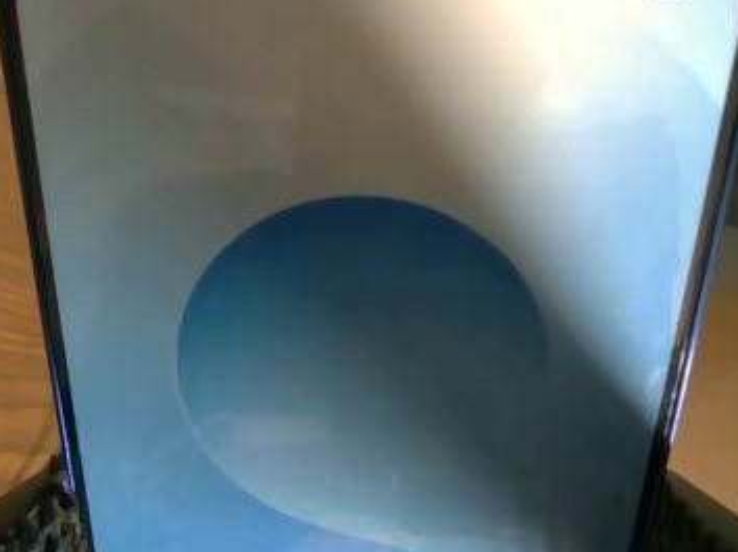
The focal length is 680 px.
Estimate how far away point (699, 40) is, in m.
0.07
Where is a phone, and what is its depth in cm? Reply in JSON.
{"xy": [380, 111], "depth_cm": 7.1}
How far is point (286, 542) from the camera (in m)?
0.09
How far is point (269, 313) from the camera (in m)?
0.08
